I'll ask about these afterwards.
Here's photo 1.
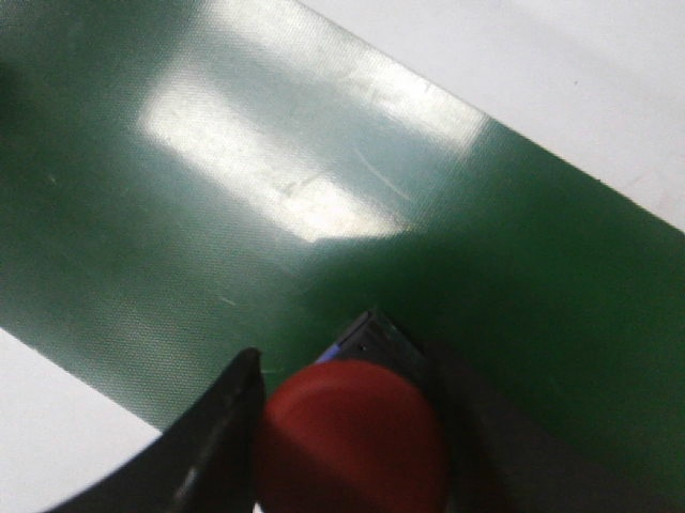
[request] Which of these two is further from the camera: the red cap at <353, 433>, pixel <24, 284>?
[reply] pixel <24, 284>
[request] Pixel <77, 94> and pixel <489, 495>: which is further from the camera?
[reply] pixel <77, 94>
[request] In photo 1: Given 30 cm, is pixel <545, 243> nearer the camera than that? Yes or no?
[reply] yes
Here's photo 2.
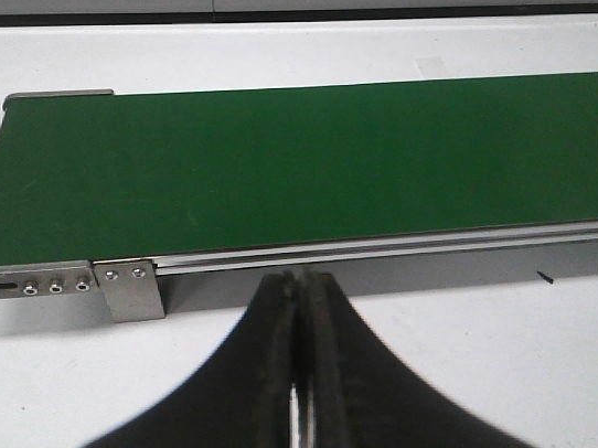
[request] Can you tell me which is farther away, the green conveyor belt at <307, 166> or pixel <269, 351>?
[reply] the green conveyor belt at <307, 166>
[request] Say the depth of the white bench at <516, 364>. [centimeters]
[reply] roughly 37.4 cm
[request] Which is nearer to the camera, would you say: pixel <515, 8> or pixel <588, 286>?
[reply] pixel <588, 286>
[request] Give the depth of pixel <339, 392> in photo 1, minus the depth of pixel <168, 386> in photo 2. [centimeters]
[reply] -25.8 cm
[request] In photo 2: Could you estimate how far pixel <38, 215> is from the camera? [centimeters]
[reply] roughly 33.7 cm
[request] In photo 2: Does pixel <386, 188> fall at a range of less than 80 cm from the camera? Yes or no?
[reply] yes
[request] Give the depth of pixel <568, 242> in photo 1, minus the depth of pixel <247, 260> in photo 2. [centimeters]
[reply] -16.6 cm
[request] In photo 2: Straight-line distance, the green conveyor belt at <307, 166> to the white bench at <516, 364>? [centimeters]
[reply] roughly 19.3 cm
